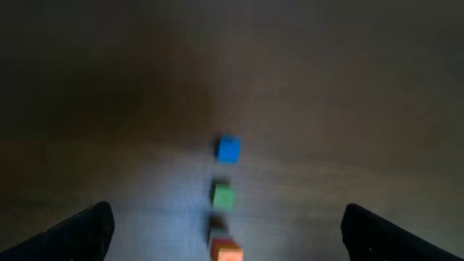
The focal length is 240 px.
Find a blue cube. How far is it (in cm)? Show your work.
Location: (228, 149)
Endpoints: (218, 148), (238, 149)
Apparent size = √((238 − 218)² + (149 − 148)²) = 20 px
True size ≈ 2.7 cm
Distance from the camera = focal length × true size ÷ apparent size = 240 × 2.7 ÷ 20 = 32.4 cm
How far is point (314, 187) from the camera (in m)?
0.36
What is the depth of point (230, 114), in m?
0.34
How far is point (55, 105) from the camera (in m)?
0.29
